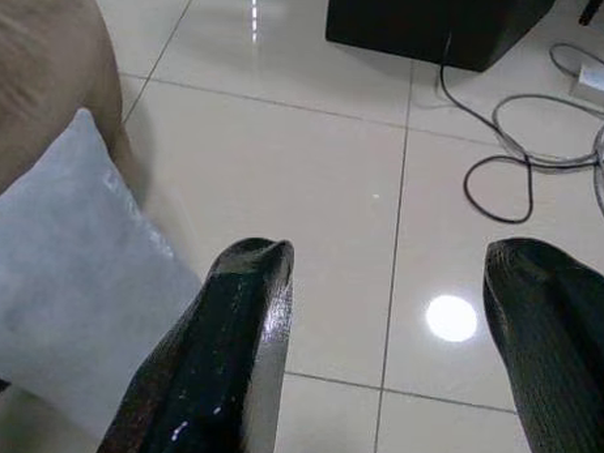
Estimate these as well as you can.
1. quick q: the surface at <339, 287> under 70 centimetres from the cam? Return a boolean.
False
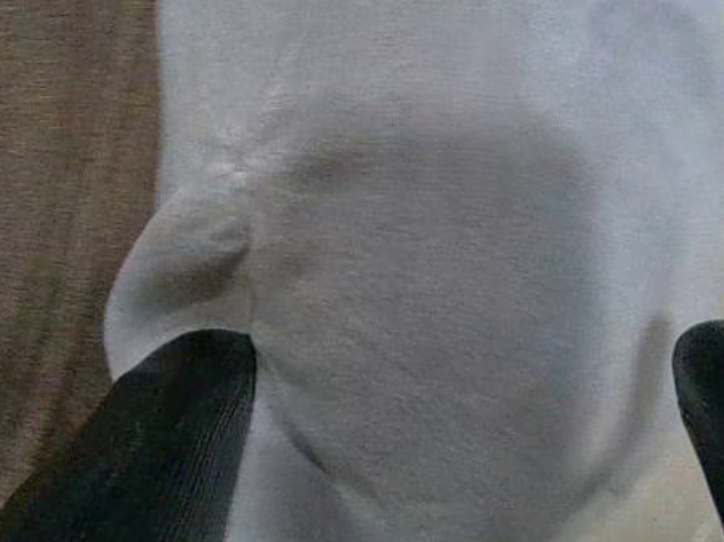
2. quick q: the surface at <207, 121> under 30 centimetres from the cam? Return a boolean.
True
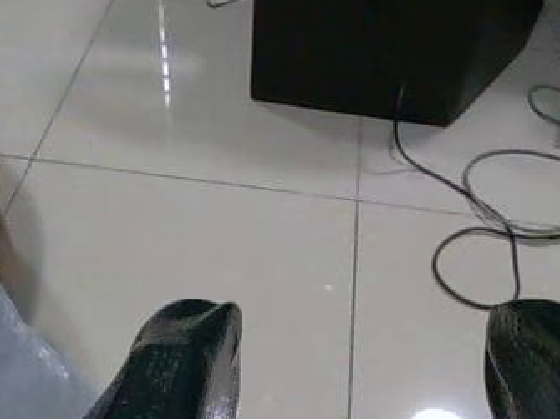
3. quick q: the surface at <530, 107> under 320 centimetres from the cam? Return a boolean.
True
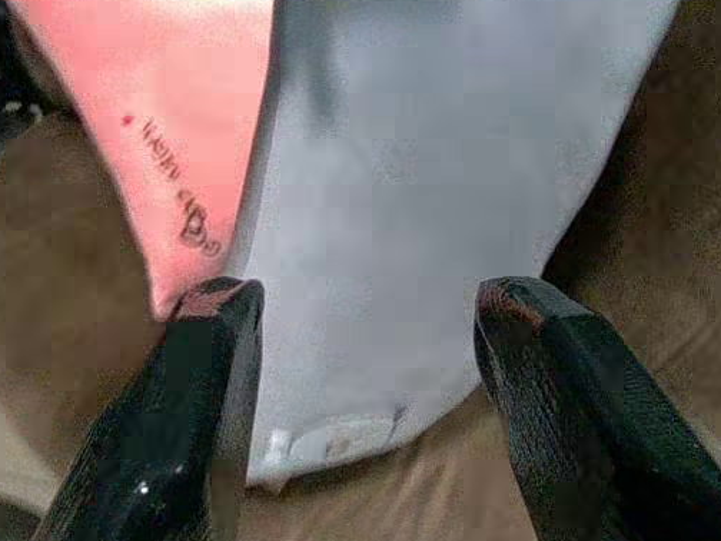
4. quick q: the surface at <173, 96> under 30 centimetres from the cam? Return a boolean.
False
